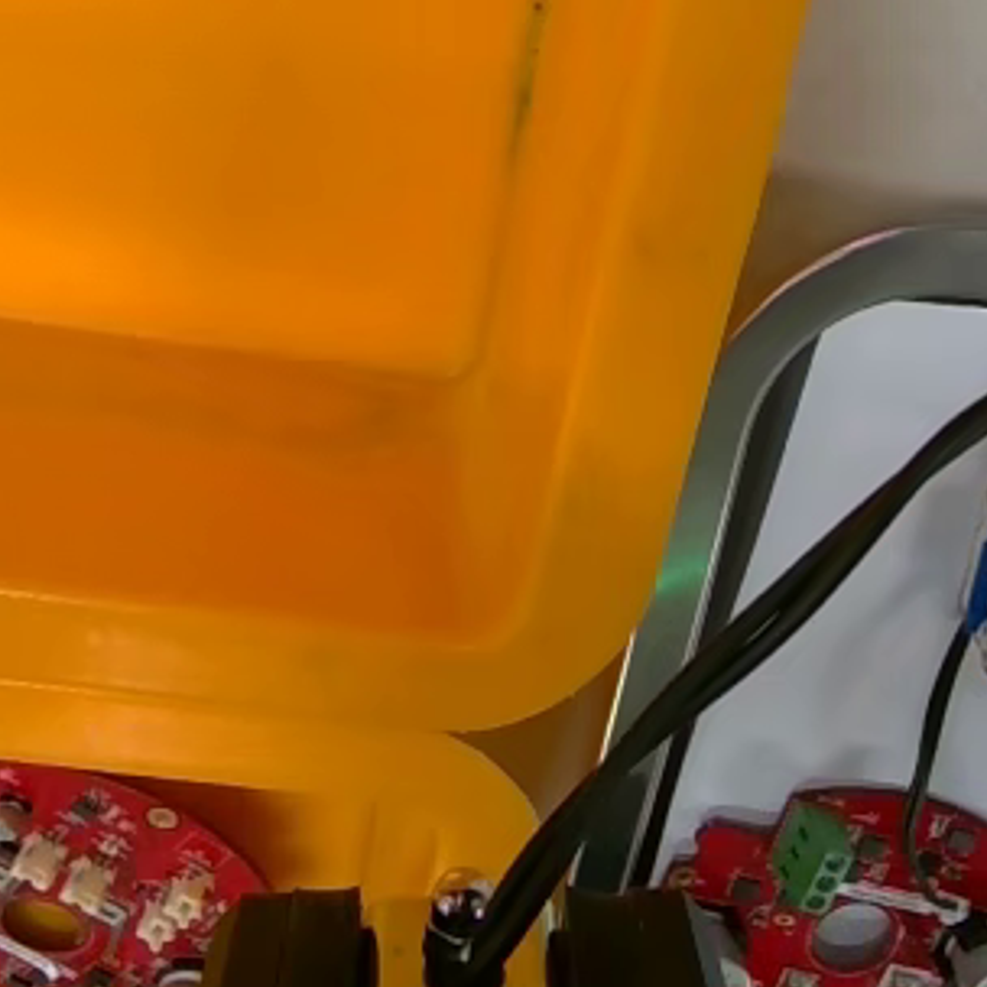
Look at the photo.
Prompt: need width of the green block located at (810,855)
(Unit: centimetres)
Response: around 1.6 cm

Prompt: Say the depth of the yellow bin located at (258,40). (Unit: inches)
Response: around 7.8 in

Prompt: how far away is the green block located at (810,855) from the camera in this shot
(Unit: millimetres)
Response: around 258 mm

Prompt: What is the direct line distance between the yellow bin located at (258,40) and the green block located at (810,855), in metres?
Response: around 0.192 m

